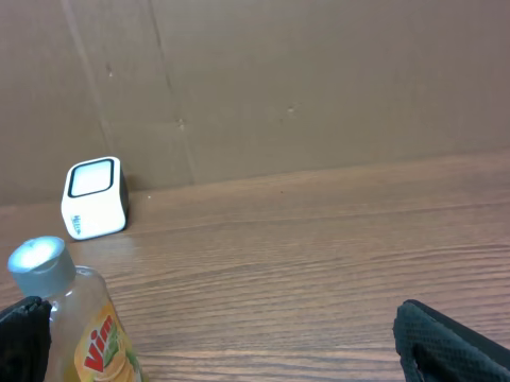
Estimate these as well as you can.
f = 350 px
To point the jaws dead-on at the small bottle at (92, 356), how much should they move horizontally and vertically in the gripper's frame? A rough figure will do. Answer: It's 9 cm left and 11 cm down.
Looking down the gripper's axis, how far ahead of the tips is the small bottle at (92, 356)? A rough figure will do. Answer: 8 cm along the approach axis.
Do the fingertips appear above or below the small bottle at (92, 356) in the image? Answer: The fingertips appear above the small bottle at (92, 356) in the image.
